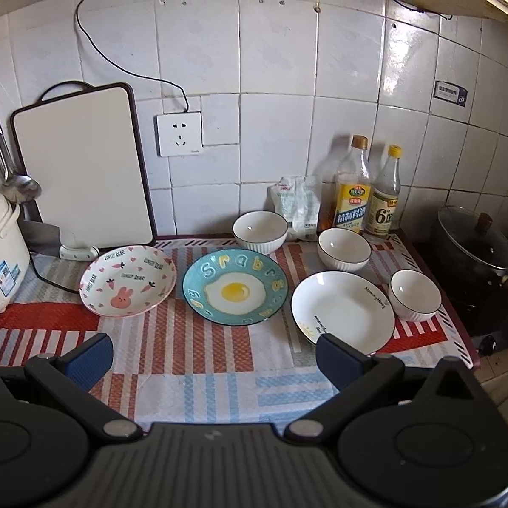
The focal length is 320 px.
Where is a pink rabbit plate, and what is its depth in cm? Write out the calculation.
Position in the image: (128, 287)
Opposite edges: (79, 289), (176, 273)
Size in the image = sqrt((176 - 79)^2 + (289 - 273)^2) = 98 px
Physical size ≈ 20.1 cm
Depth = focal length * physical size / size in the image = 320 * 20.1 / 98 = 65.6 cm
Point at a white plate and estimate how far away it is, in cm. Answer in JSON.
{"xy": [343, 312], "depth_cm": 57.1}
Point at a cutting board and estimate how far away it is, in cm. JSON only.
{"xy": [84, 169], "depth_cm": 61.3}
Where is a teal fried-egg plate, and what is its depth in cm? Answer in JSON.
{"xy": [234, 287], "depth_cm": 62.9}
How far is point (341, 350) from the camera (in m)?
0.117
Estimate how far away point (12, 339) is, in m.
0.544
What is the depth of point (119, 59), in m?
0.492
